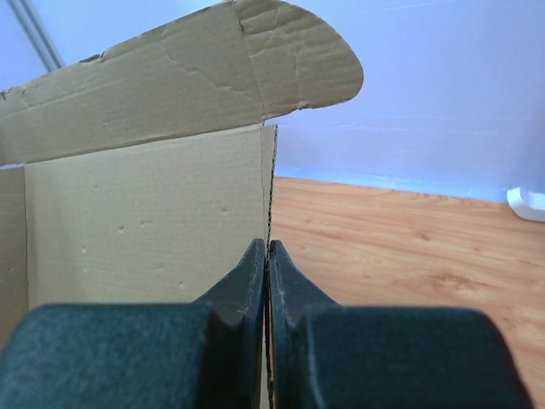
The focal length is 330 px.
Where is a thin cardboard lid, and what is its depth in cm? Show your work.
Position in the image: (241, 63)
Endpoints: (163, 25), (184, 135)
Apparent size = √((184 - 163)² + (135 - 25)²) = 112 px
Physical size ≈ 5.5 cm
Depth = focal length × physical size / apparent size = 330 × 5.5 / 112 = 16.2 cm
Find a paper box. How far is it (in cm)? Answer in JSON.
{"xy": [134, 198], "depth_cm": 20.8}
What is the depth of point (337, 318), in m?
0.033
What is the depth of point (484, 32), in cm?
34.7
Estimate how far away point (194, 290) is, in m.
0.195
